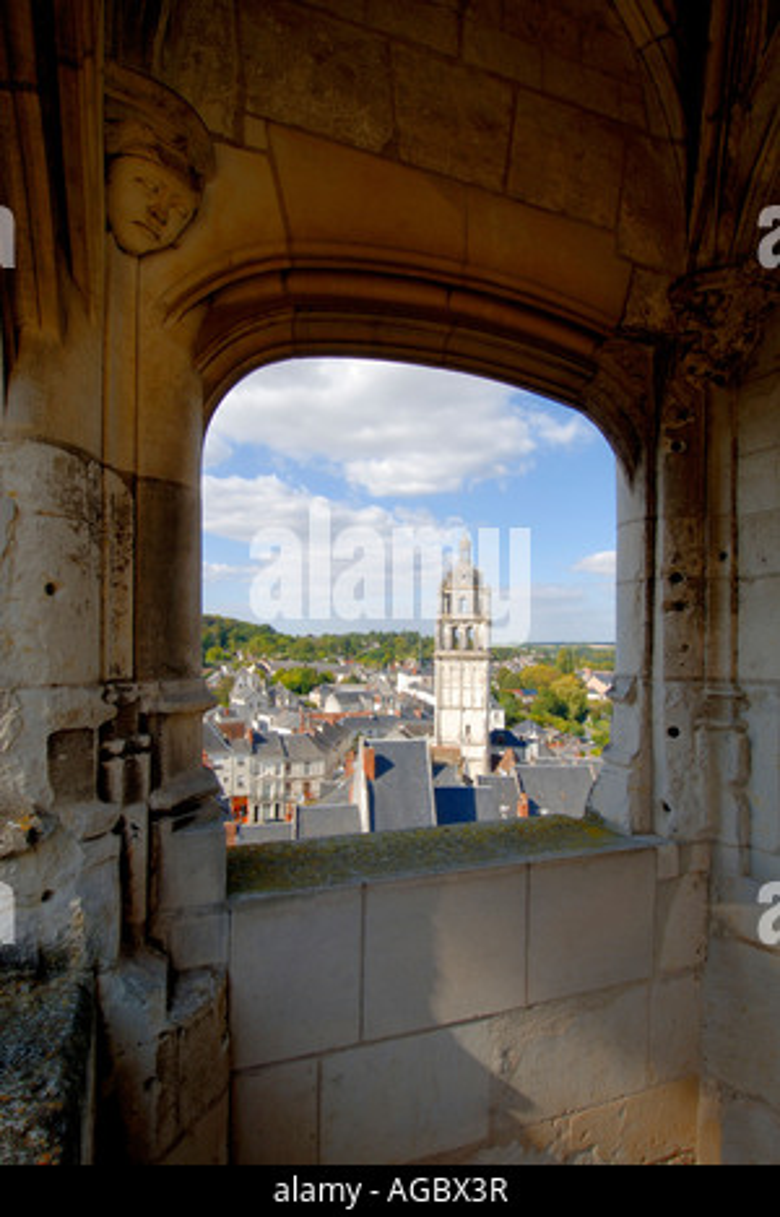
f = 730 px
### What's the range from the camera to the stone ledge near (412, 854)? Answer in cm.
244.4

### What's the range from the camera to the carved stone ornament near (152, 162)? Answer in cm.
192.7

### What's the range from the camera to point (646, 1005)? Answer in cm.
263.1

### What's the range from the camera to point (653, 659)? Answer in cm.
277.9

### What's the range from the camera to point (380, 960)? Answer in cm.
225.2

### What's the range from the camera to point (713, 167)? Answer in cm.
253.7

